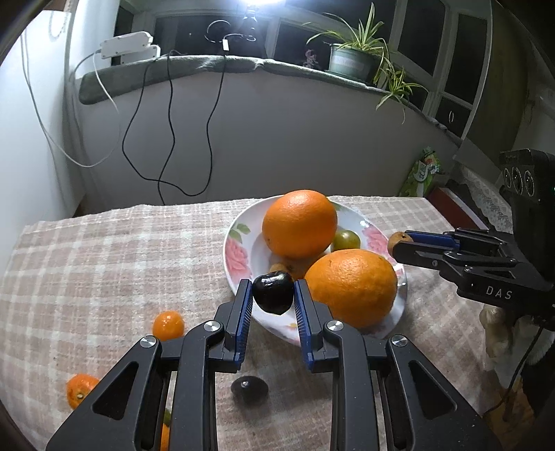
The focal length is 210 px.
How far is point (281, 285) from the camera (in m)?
0.113
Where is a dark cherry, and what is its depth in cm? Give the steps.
Pixel: (273, 292)
Edge pixels: (257, 304), (293, 280)
Size in pixels = sqrt((293 - 257)^2 + (304 - 280)^2) = 43 px
Real size: about 2.4 cm
Depth = focal length * real size / size in pixels = 210 * 2.4 / 43 = 11.7 cm
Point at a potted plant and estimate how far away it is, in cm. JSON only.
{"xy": [353, 58], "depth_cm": 44.2}
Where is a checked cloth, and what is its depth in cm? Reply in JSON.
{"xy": [103, 260], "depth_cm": 17.0}
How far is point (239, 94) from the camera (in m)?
0.408
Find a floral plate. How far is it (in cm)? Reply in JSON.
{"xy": [239, 256], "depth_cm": 17.9}
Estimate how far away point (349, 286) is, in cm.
12.3
